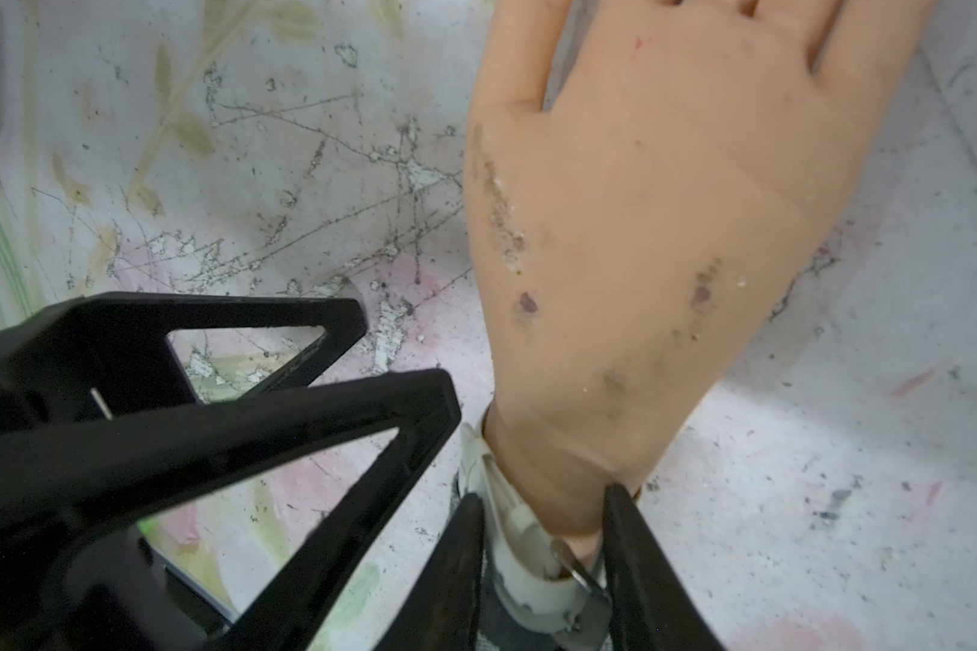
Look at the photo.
Input: What's the left-right, up-down, front-back correction to get the jaws on the watch at [529, 579] in centimetres? No need to be exact.
Output: 0 cm left, then 1 cm down, then 1 cm back
